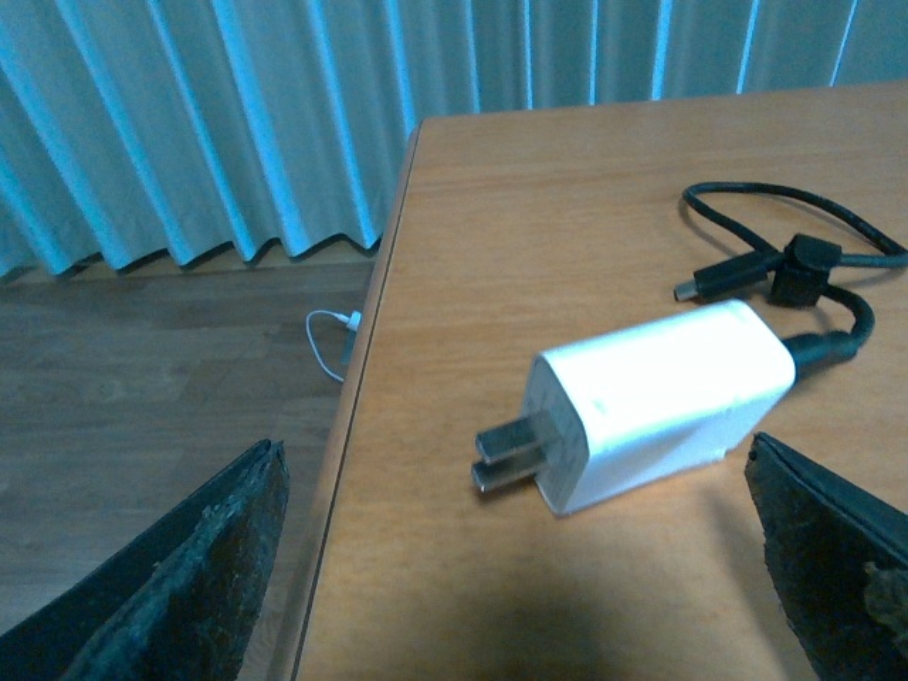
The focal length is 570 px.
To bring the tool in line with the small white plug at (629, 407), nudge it right.
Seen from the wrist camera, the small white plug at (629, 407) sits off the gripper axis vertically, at 0.3 in up.
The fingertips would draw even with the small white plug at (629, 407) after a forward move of 0.3 in.
